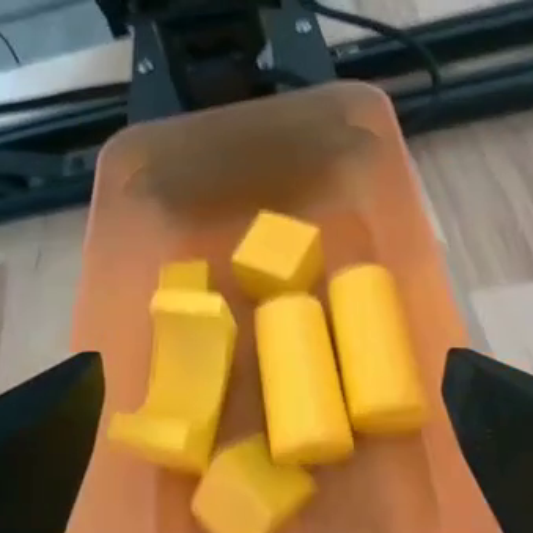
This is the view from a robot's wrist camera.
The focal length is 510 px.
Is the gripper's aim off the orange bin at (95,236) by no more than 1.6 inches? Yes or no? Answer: no
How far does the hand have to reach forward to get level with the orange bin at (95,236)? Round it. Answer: 5 inches
